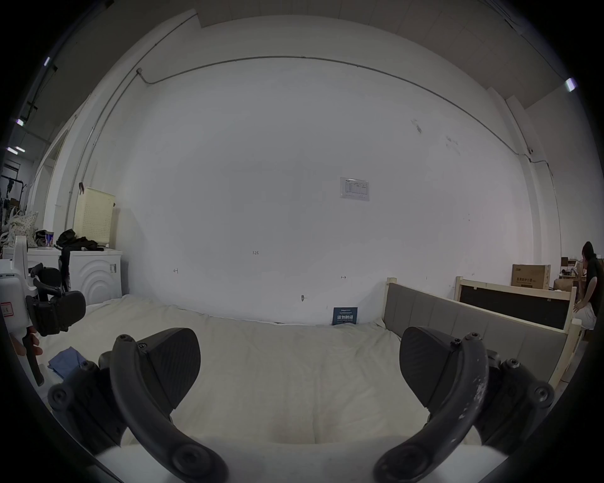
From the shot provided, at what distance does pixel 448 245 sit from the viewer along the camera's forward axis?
1251 mm

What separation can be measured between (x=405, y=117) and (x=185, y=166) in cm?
209.8

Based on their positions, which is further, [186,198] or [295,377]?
[186,198]

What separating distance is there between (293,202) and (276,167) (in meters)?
0.298

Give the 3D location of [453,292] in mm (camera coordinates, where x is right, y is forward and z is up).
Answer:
(1406, 1226, -469)

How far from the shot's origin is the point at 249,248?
3.890 feet

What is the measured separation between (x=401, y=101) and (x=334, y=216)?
1583mm

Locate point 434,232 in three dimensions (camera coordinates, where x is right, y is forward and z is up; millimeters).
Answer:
(1128, 1252, 84)

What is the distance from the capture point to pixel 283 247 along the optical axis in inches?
47.07

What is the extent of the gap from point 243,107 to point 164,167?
0.881m

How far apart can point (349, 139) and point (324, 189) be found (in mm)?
512

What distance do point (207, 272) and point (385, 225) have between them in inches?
53.16

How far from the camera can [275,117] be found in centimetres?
124.3

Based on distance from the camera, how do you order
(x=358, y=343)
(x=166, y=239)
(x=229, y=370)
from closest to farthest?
(x=229, y=370) < (x=358, y=343) < (x=166, y=239)

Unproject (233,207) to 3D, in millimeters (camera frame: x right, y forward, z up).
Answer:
(-484, 1197, 249)

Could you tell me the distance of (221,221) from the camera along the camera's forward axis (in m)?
1.187

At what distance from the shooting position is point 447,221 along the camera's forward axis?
4.146ft

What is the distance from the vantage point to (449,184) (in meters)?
1.289

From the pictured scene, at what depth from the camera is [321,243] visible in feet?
3.963

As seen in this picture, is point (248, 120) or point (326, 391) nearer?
point (326, 391)

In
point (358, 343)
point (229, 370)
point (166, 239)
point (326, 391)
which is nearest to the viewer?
point (326, 391)

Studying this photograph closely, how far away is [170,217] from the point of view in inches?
46.08

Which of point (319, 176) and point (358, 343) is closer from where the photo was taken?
point (358, 343)
